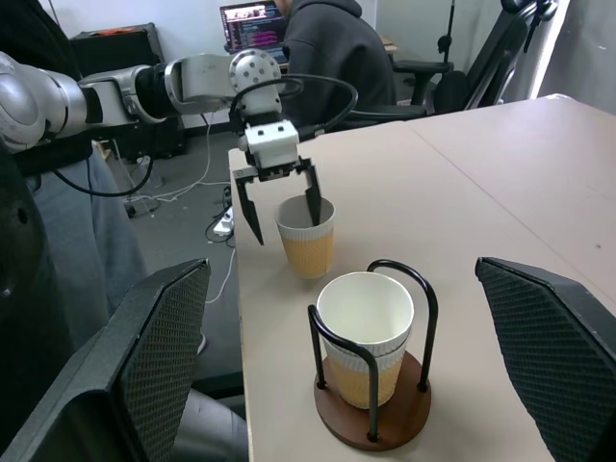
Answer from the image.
1. Depth of the spot at (384, 238) from the viewer? Use meters.
0.501 m
2. distance from camera to the seated person located at (332, 43)? Use meters.
1.044 m
3. Which is the more distant of the spot at (122, 308) and the spot at (319, 249)?
the spot at (319, 249)
4. Would you say the spot at (553, 97) lies more than 2 m from where the camera is?
no
